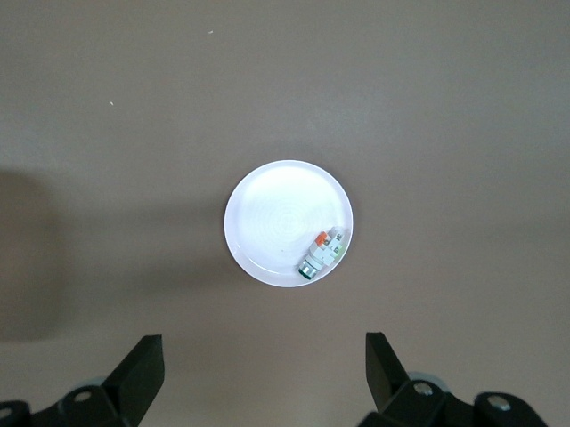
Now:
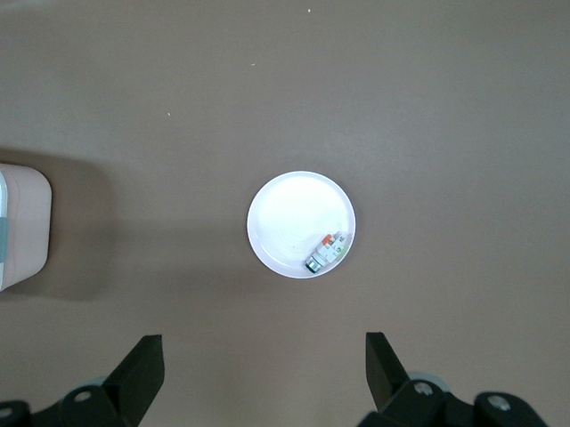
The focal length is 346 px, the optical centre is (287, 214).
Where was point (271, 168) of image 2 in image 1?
[246, 159]
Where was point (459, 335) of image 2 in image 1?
[475, 328]
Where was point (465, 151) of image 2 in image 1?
[472, 120]
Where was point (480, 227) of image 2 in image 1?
[493, 206]
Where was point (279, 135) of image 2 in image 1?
[252, 118]
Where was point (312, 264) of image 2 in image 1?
[306, 269]
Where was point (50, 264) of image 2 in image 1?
out of view
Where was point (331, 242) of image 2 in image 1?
[327, 242]
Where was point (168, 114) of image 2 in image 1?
[111, 102]
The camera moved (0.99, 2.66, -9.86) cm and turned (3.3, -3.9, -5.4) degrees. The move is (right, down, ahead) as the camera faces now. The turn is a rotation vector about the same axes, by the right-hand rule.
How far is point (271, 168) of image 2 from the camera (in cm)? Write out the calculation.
In image 1: (246, 159)
Lens distortion: small
Corrected for the turn = (246, 159) rotated by (-3.3, 3.9, 5.4) degrees = (274, 177)
Parallax in y = 177 - 168 = 9 px, too small to triangulate
Depth: about 59.8 cm
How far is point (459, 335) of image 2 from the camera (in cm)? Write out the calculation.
In image 1: (475, 328)
Lens distortion: small
Corrected for the turn = (475, 328) rotated by (-3.3, 3.9, 5.4) degrees = (498, 375)
Parallax in y = 375 - 335 = 40 px
Pixels from centre = 375 - 214 = 161 px
Depth = (focal length * move down - pixels from centre * move ahead) / parallax = (346 * 2.66 - 161 * (-9.86)) / 40 = (920.36 - (-1587.46)) / 40 = 2507.82 / 40 = 62.7 cm
